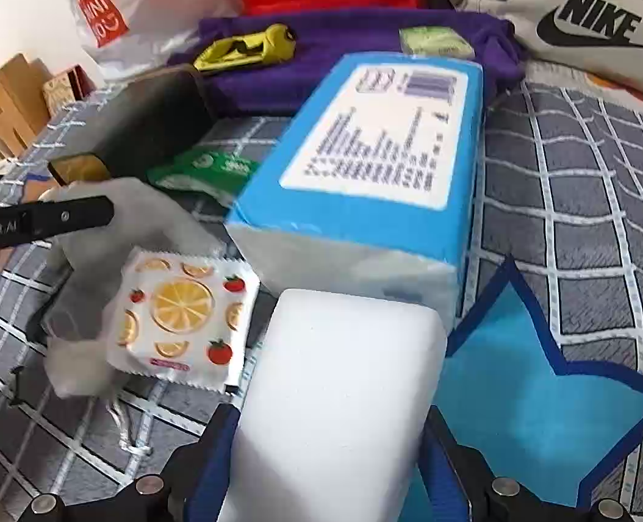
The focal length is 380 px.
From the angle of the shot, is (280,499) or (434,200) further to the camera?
(434,200)

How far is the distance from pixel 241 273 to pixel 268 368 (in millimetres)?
79

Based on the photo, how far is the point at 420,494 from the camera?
0.11 metres

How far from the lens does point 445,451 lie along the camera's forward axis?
3.12 inches

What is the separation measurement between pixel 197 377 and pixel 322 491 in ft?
0.30

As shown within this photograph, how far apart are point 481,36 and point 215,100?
25.1cm

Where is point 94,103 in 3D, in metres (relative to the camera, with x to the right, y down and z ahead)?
(-0.322, -0.239, 0.438)

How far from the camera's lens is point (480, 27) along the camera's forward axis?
30.2 centimetres

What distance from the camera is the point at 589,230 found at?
167 millimetres

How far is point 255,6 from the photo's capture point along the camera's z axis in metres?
0.41

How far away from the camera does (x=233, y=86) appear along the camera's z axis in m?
0.28

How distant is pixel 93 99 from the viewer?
45.5 cm

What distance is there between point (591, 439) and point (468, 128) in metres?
0.14

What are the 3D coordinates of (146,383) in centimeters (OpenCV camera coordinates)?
(-8.6, 5.7, 16.2)

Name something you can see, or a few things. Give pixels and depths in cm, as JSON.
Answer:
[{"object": "white sponge block", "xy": [338, 432], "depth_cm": 8.4}, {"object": "blue tissue pack", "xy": [374, 170], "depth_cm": 14.0}, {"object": "blue star", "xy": [533, 396], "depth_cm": 12.5}]

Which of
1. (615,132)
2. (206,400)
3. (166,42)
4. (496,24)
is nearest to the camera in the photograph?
(206,400)

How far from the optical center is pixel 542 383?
0.418ft

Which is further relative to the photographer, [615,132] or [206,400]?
[615,132]
